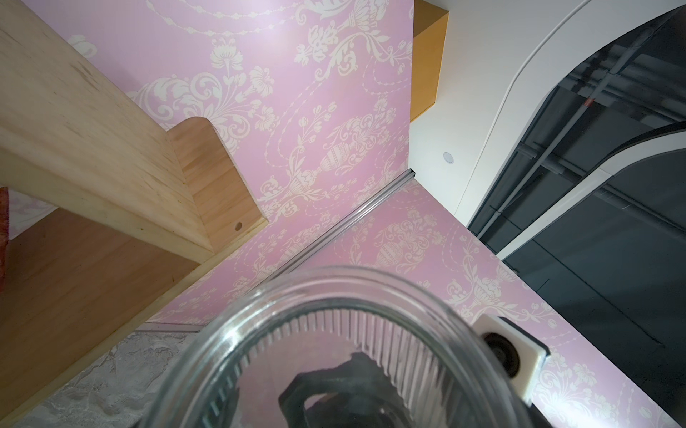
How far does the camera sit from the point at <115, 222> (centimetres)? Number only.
14.2

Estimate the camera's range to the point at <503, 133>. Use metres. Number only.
1.912

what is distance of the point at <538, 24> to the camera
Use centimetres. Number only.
129.7

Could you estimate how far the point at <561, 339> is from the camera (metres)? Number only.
0.684

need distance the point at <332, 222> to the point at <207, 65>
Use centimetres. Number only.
63.7

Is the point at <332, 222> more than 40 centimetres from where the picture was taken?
yes

